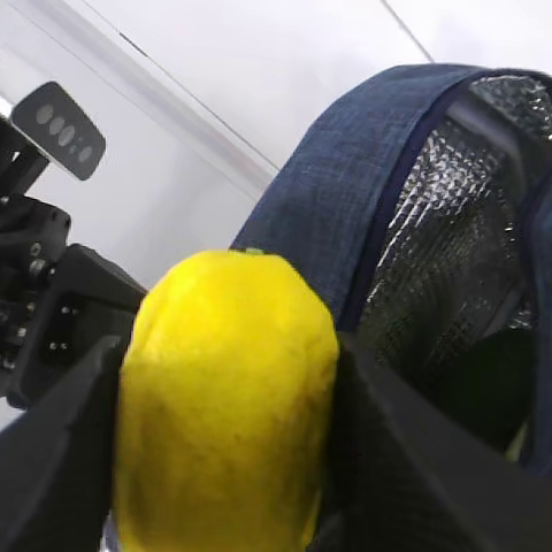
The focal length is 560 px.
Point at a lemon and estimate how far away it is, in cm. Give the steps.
Location: (227, 397)
Edge pixels: (118, 397), (330, 410)
Size in the image = √((330 − 118)² + (410 − 397)²) = 212 px
Actual size ≈ 3.9 cm
Depth = focal length × actual size / size in the image = 560 × 3.9 / 212 = 10.3 cm
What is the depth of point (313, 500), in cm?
10.4
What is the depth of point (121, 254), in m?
0.889
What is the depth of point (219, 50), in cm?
64.0
